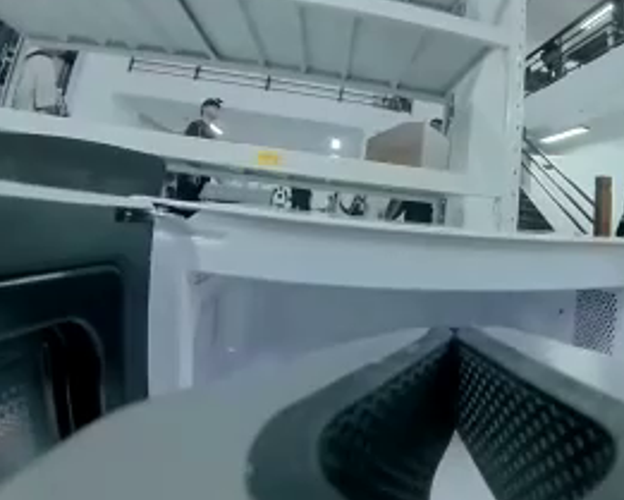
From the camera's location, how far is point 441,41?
2.841 ft

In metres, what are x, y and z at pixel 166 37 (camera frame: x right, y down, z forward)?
(-0.570, -0.711, 1.196)

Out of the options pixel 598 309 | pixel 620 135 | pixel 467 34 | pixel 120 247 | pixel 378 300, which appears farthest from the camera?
pixel 620 135

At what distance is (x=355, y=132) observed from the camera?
633.4cm

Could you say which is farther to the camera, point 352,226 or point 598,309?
point 598,309

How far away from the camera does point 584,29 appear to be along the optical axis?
3318mm

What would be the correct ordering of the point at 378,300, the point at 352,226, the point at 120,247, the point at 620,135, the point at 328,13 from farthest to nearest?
the point at 620,135, the point at 328,13, the point at 378,300, the point at 352,226, the point at 120,247

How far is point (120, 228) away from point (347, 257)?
0.322 feet

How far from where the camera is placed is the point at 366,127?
6265 mm

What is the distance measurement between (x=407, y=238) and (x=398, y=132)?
71.5cm

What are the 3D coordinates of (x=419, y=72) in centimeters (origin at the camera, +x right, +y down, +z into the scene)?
(34.9, -61.5, 112.1)

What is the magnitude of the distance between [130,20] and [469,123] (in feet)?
4.043

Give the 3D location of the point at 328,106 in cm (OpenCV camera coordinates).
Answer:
(20.3, -256.0, 630.9)

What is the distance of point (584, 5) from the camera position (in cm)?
306.9

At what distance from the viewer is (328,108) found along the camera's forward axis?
632.1 cm

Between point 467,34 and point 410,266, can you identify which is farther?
point 467,34

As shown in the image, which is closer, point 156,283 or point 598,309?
point 156,283

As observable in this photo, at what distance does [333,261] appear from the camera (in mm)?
180

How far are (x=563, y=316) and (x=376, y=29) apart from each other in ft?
2.986

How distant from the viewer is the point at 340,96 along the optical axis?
632.8cm

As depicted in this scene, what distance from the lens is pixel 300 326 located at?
1.458 ft

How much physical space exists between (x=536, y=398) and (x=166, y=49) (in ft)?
5.278

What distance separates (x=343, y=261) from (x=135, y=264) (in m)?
0.091
